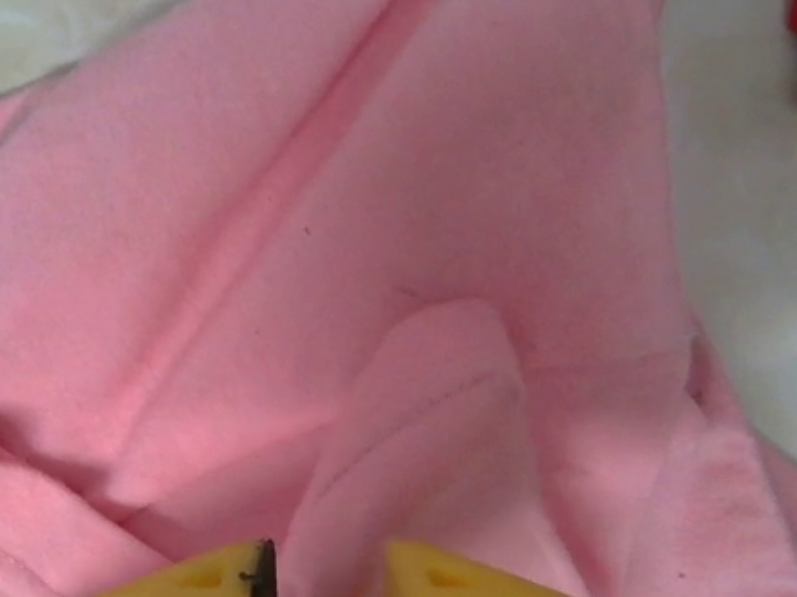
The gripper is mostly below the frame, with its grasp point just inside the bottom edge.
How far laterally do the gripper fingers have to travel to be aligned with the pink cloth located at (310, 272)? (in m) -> Centering the tool tip on the pink cloth located at (310, 272) calls for a sideways translation of 0.003 m left.
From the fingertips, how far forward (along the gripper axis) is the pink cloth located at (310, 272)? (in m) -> Ignoring sideways offset, the pink cloth located at (310, 272) is ahead of the fingertips along the gripper's pointing direction by 0.048 m.
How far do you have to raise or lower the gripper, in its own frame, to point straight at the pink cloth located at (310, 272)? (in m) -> In the gripper's own frame, the pink cloth located at (310, 272)'s up/down displacement from the approach line is 0.023 m up.
